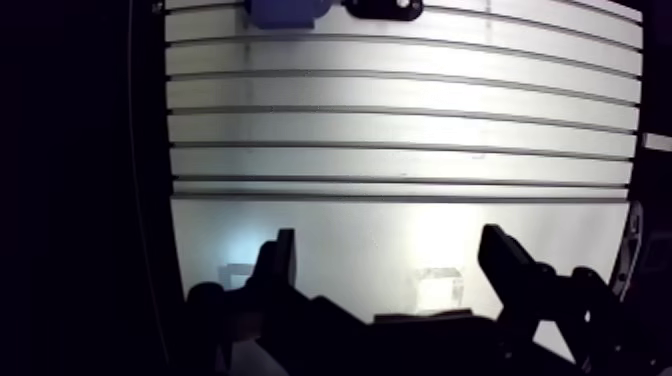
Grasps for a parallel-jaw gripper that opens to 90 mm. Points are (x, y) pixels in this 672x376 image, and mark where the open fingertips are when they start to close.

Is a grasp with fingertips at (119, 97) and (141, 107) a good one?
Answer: No

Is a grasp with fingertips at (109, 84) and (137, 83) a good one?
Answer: No

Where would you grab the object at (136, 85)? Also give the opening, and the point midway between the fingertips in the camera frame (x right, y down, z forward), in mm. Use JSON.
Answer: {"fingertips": [[126, 66], [159, 64]], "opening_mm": 57, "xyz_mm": [-263, -187, 499]}

